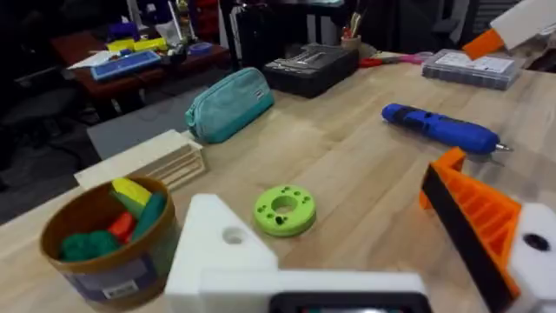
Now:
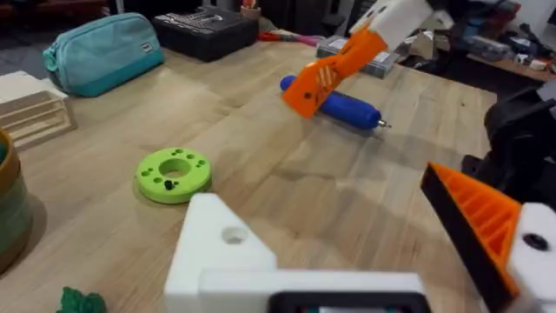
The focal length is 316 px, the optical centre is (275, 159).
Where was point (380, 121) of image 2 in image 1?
[498, 145]
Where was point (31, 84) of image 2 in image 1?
[178, 140]
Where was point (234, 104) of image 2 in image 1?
[337, 138]
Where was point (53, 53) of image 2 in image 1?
[192, 113]
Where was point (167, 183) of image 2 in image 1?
[277, 218]
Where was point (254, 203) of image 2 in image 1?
[356, 237]
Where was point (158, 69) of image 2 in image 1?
[269, 110]
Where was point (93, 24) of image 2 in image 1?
[219, 84]
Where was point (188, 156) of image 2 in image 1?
[295, 193]
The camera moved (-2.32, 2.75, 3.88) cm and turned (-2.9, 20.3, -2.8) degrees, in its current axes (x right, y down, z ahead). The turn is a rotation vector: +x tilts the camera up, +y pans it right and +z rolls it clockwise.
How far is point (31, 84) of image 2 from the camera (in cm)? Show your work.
Match in image 1: (178, 140)
Lens distortion: small
Corrected for the turn = (178, 140) rotated by (2.9, -20.3, 2.8) degrees = (35, 109)
Disparity in y = 109 - 84 = 25 px
Pixels from centre = 109 - 159 = -50 px
Depth = (focal length · move down - pixels from centre · move ahead) / disparity = (316 · 2.75 - (-50) · 3.88) / 25 = (869 - (-194)) / 25 = 1063 / 25 = 42.5 cm
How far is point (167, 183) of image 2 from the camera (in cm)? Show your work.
Match in image 1: (277, 218)
Lens distortion: small
Corrected for the turn = (277, 218) rotated by (2.9, -20.3, 2.8) degrees = (158, 202)
Disparity in y = 202 - 183 = 19 px
Pixels from centre = 202 - 159 = 43 px
Depth = (focal length · move down - pixels from centre · move ahead) / disparity = (316 · 2.75 - 43 · 3.88) / 19 = (869 - 166.84) / 19 = 702.16 / 19 = 37.0 cm
